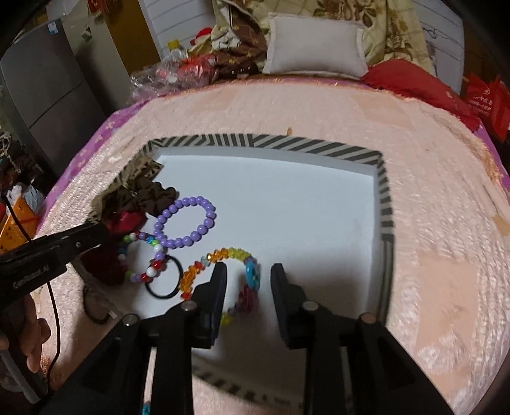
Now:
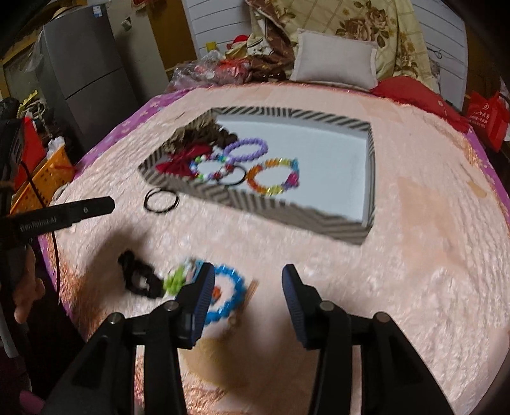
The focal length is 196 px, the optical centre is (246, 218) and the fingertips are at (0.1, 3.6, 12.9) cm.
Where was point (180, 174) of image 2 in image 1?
[105, 270]
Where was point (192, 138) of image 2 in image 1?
[117, 203]
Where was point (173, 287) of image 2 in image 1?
out of view
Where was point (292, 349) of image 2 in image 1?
out of view
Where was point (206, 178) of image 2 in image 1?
[133, 281]
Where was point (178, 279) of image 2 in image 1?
out of view
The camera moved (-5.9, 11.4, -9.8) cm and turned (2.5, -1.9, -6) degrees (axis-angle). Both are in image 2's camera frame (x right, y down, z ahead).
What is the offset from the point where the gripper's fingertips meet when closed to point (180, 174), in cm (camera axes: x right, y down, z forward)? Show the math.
Match in image 1: (105, 270)
Lens distortion: too large to triangulate
Depth by eye ≈ 27.3 cm
Right of the camera ≈ -9.7 cm
Down from the camera ≈ -6.5 cm
Offset = (right, down, depth) - fingertips = (-9.7, -6.5, 27.3) - (0.1, 3.6, 12.9) = (-9.8, -10.1, 14.4) cm
If I closed now, would that point be between the fingertips? no
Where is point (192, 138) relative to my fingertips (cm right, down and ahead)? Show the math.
Match in image 1: (117, 203)
Lens distortion: too large to triangulate
Depth by eye ≈ 31.0 cm
Right of the camera ≈ -9.4 cm
Down from the camera ≈ -13.9 cm
Offset = (right, down, depth) - fingertips = (-9.4, -13.9, 31.0) - (0.1, 3.6, 12.9) = (-9.5, -17.5, 18.1) cm
If I closed now, would that point be between the fingertips? no
